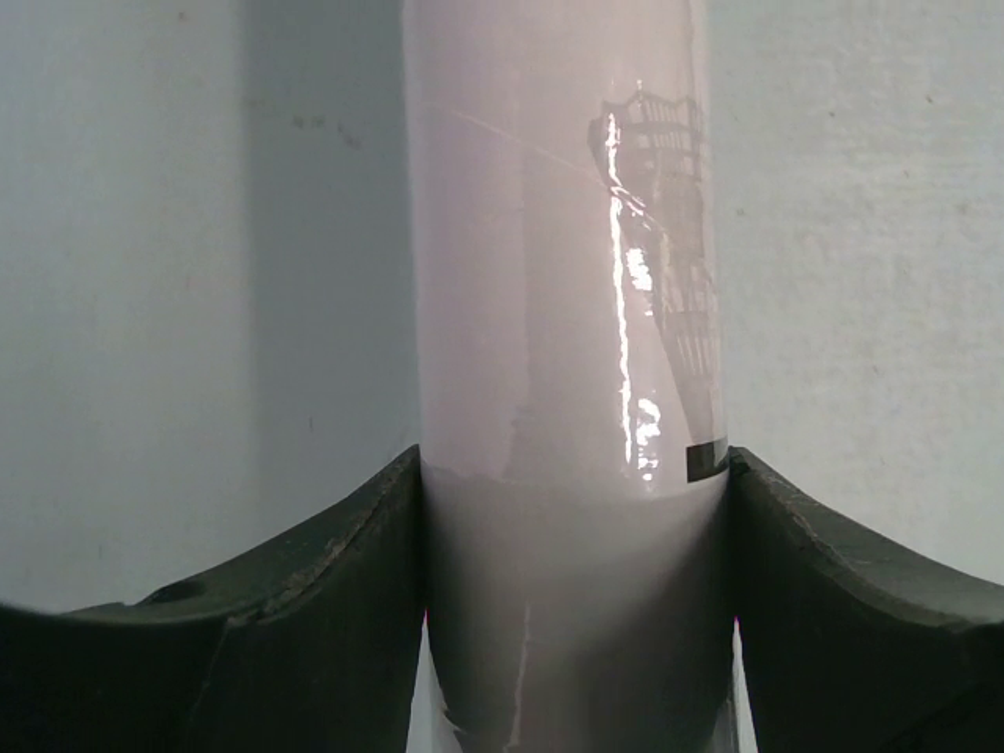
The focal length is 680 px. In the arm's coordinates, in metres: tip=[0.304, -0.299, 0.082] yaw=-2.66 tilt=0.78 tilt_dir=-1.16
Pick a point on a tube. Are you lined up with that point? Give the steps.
Tube: at (556, 85)
Where the gripper would land if it went straight down: (583, 459)
Gap right in the picture ≈ -0.007 m
Gap up in the picture ≈ 0.069 m
Picture right, in the arm's axes = (cos(yaw), sin(yaw)) = (cos(-2.66), sin(-2.66)) = (-0.886, -0.463)
Picture up, in the arm's axes = (-sin(yaw), cos(yaw)) = (0.463, -0.886)
Move = gap right * picture right + gap up * picture up = -0.007 * (-0.886, -0.463) + 0.069 * (0.463, -0.886) = (0.038, -0.058) m
New position = tip + move = (0.304, -0.299) + (0.038, -0.058) = (0.342, -0.357) m
Distance to move = sqrt(0.038^2 + (-0.058)^2) = 0.069 m
Lined up (within 0.02 m)? 0.069 >= 0.02, so no
